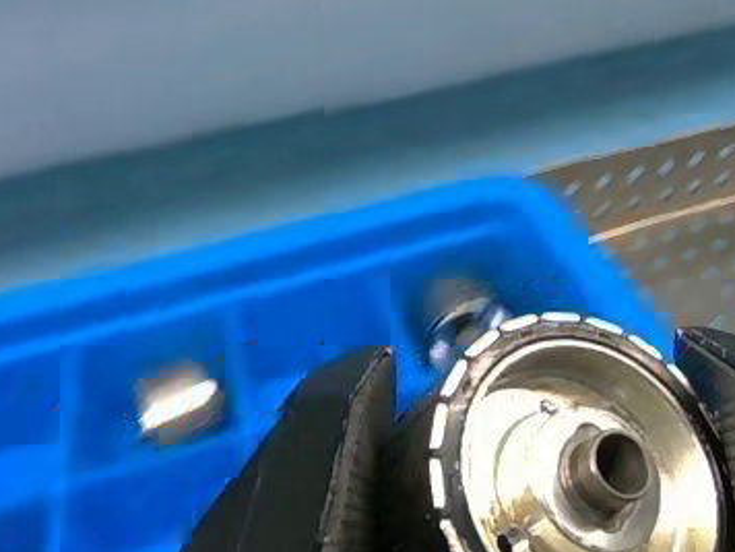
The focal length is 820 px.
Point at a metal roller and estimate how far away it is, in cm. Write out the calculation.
Location: (564, 546)
Edge pixels: (387, 496), (734, 512)
Size in pixels = √((734 - 387)² + (512 - 496)²) = 347 px
Real size ≈ 3.6 cm
Distance = focal length × real size / size in pixels = 820 × 3.6 / 347 = 8.5 cm
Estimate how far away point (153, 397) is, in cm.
24.8
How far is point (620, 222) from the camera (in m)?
0.37
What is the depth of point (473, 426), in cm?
8.3
